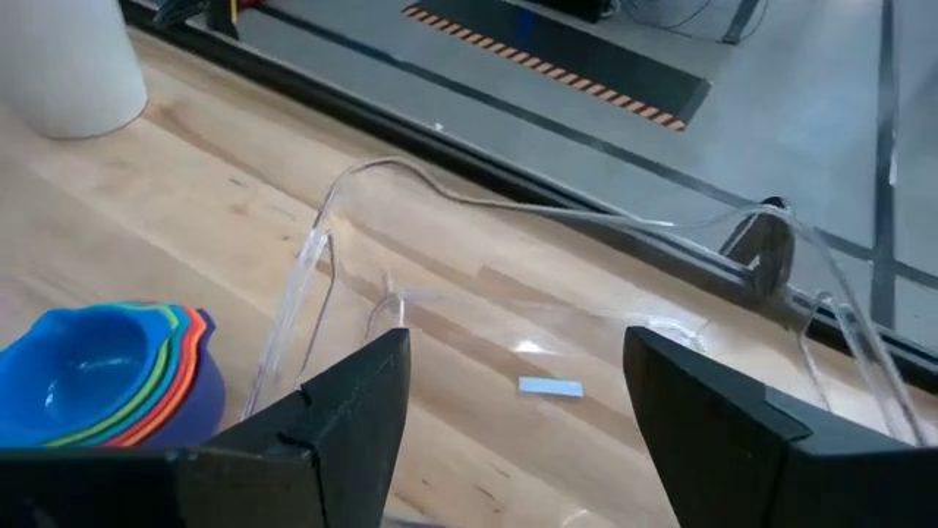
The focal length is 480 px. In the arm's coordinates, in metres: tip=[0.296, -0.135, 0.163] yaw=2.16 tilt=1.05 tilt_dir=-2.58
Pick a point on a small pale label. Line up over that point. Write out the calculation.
Small pale label: pixel (550, 387)
Where the gripper would land: (479, 516)
Error right in the image ≈ 0.043 m
Error up in the image ≈ 0.072 m
Image right, in the arm's axes = (cos(yaw), sin(yaw)) = (cos(2.16), sin(2.16)) = (-0.556, 0.831)
Image up, in the arm's axes = (-sin(yaw), cos(yaw)) = (-0.831, -0.556)
Move = error right × image right + error up × image up = 0.043 × (-0.556, 0.831) + 0.072 × (-0.831, -0.556) = (-0.084, -0.004) m
Target = tip + move = (0.296, -0.135) + (-0.084, -0.004) = (0.212, -0.139) m
Length of the move = √((-0.084)² + (-0.004)²) = 0.084 m
Lined up to begin with (within 0.02 m)? 0.084 ≥ 0.02, so no
